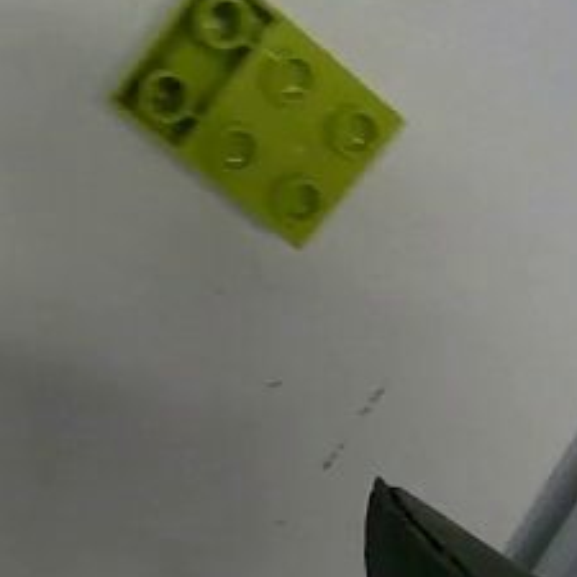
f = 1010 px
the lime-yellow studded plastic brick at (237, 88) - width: 0.032m
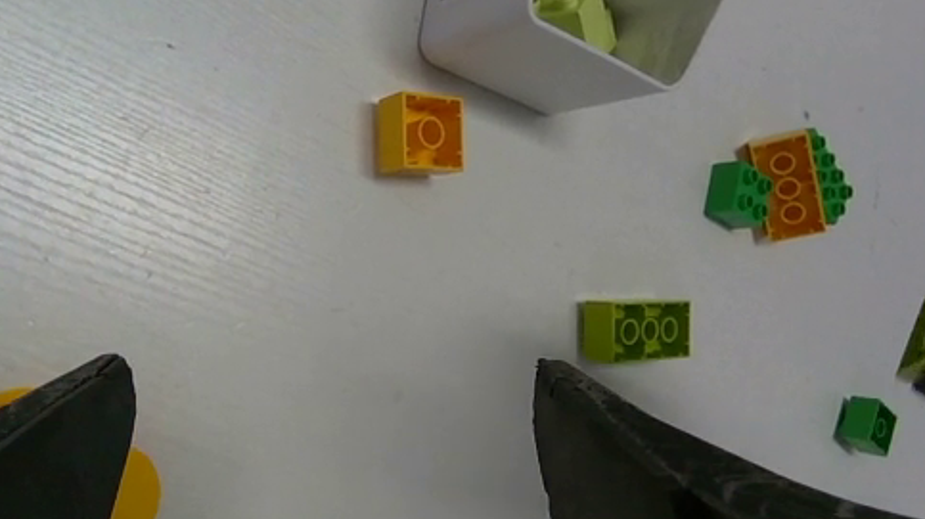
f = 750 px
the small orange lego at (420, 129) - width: 0.037m
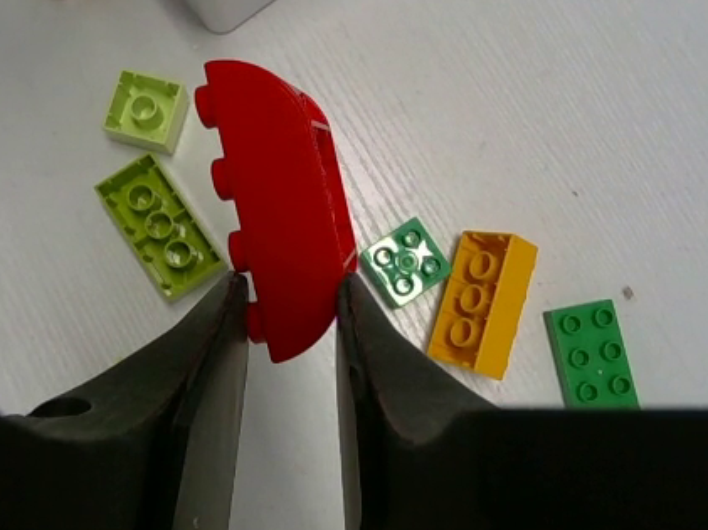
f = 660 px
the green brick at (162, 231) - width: 0.032m
